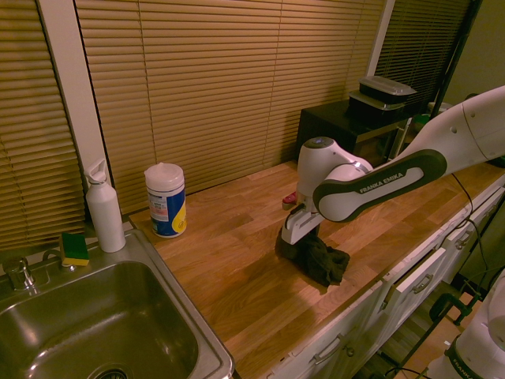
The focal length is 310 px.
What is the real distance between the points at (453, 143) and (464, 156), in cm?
3.0
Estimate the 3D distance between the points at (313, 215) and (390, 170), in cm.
29.8
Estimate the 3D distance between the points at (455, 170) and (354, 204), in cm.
18.0
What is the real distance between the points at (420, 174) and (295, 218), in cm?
31.3
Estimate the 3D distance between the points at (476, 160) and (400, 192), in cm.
12.9
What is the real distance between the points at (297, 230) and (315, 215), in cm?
7.7
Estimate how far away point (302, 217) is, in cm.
78.6
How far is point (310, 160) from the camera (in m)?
0.718
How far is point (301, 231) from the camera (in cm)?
81.1
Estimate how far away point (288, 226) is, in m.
0.784
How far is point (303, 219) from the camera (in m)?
0.793
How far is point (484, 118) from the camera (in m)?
0.493
